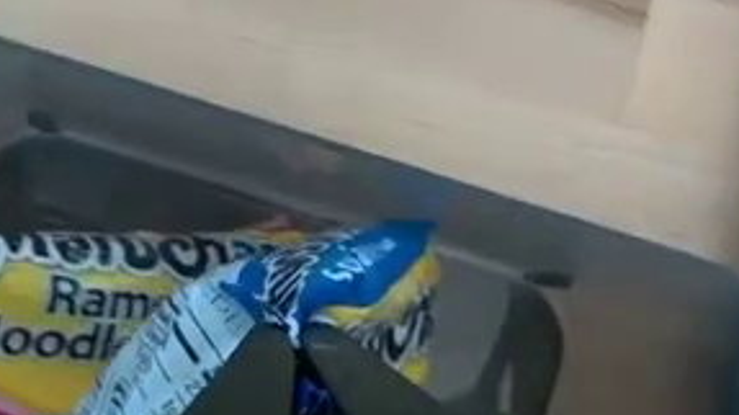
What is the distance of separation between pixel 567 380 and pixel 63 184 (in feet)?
0.51

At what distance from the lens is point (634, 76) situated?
266mm

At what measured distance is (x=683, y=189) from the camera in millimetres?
267

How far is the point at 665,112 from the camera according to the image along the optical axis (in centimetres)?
26.7

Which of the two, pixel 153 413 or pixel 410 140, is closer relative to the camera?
pixel 153 413

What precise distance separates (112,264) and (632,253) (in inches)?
5.90

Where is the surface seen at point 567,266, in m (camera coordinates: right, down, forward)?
(0.055, 0.017, 0.251)

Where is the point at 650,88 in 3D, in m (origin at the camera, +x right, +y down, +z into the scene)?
(0.082, -0.035, 0.267)

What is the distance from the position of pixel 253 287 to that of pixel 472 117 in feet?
0.50

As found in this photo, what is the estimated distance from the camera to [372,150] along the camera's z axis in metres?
0.25

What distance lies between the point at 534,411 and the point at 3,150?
0.17m

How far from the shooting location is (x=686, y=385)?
0.26 metres

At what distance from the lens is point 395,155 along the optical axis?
0.25 m

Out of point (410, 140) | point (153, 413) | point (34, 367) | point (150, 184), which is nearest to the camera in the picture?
point (153, 413)

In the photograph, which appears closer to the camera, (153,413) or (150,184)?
(153,413)

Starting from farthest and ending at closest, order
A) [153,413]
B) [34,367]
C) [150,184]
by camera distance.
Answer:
1. [150,184]
2. [34,367]
3. [153,413]

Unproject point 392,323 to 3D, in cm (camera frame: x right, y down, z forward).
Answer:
(0.3, 1.8, 12.9)

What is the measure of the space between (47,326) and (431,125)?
0.432ft

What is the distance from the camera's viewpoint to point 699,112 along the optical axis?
0.883ft

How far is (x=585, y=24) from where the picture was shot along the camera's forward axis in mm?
263

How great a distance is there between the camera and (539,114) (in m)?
0.26

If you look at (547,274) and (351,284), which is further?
(547,274)

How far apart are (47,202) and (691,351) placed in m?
0.19
